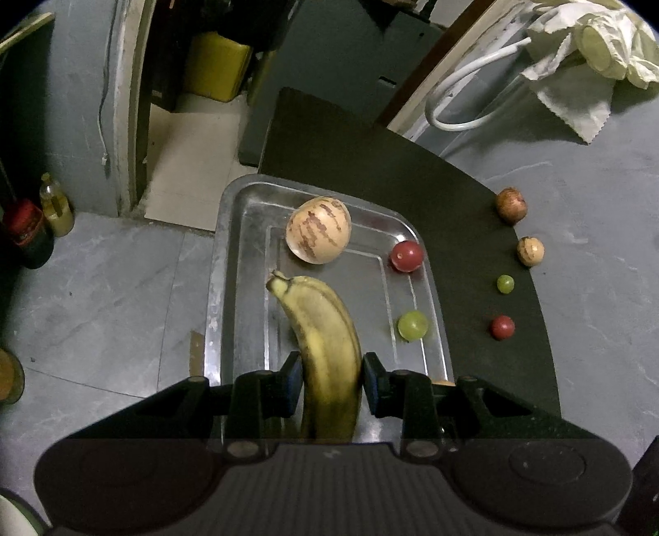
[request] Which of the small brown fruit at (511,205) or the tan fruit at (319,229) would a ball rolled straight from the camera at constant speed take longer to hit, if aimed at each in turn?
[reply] the small brown fruit
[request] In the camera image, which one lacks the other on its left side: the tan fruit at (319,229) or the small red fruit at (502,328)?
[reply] the tan fruit
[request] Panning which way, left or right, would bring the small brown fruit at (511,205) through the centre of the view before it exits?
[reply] right
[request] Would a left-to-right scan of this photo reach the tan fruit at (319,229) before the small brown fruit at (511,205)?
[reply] yes
